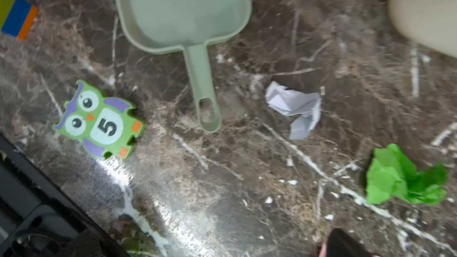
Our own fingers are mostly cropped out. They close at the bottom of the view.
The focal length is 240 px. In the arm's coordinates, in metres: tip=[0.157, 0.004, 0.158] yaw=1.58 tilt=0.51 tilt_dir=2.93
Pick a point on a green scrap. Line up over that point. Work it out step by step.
Green scrap: pixel (395, 178)
Spot straight below the gripper: (189, 164)
Error right in the picture ≈ 0.213 m
Error up in the picture ≈ -0.015 m
Picture right, in the arm's axes = (cos(yaw), sin(yaw)) = (cos(1.58), sin(1.58)) = (-0.009, 1.000)
Picture up, in the arm's axes = (-sin(yaw), cos(yaw)) = (-1.000, -0.009)
Move = error right * picture right + error up * picture up = 0.213 * (-0.009, 1.000) + (-0.015) * (-1.000, -0.009) = (0.013, 0.213) m
Target = tip + move = (0.157, 0.004) + (0.013, 0.213) = (0.170, 0.217) m
Length of the move = sqrt(0.013^2 + 0.213^2) = 0.213 m
Lined up before moving (within 0.02 m)? 0.213 >= 0.02, so no
